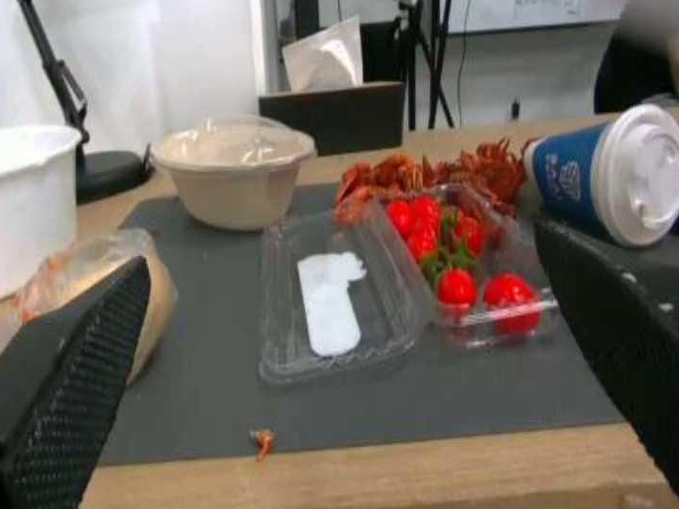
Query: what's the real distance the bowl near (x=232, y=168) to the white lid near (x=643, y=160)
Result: About 0.350 metres, straight-line.
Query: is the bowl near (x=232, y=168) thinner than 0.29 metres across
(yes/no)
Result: yes
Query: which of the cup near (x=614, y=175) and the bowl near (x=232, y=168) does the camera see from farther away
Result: My answer is the bowl.
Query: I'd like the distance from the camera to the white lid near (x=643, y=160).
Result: 0.372 metres.
